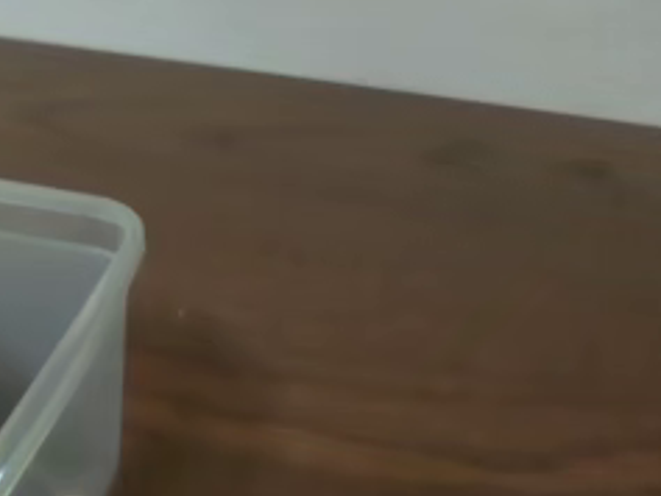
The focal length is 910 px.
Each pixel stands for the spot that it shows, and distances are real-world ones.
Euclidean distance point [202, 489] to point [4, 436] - 12.3 centimeters
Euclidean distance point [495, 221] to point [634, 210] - 8.8 centimeters
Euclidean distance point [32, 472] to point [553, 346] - 23.9 centimeters
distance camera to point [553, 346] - 39.8 centimeters
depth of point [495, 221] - 48.3 centimeters
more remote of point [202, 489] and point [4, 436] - point [202, 489]
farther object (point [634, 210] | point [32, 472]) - point [634, 210]
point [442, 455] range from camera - 34.1 centimeters
